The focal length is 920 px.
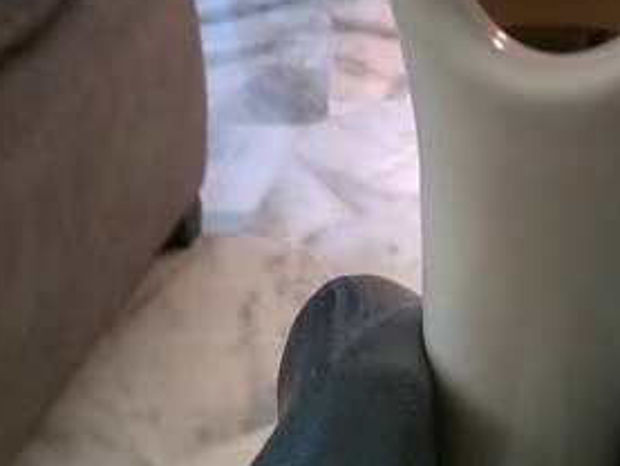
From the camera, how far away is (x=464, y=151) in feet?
0.214

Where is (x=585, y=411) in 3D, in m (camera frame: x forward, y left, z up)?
(0.076, -0.024, -0.015)

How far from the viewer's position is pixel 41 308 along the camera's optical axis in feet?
3.274

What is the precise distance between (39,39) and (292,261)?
0.516 meters

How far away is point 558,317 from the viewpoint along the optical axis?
6.9 cm

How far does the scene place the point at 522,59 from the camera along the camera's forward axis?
2.34 inches

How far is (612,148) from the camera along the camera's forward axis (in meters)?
0.059

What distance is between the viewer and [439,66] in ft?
0.206

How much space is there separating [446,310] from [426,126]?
0.054 ft

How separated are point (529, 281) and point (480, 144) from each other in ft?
0.038

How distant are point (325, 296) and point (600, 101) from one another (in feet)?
0.180

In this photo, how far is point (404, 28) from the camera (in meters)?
0.064

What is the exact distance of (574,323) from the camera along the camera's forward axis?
69 mm

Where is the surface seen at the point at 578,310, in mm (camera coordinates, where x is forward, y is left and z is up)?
(69, -21, -6)

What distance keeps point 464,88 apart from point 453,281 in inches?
0.70

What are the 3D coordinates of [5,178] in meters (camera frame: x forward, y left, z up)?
(0.928, 0.284, 0.051)

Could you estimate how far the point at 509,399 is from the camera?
77mm
